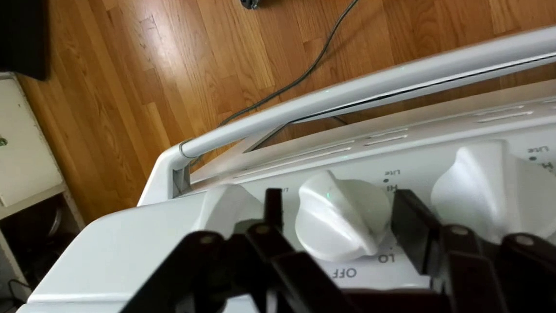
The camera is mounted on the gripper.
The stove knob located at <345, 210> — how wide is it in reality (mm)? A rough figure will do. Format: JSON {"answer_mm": 46}
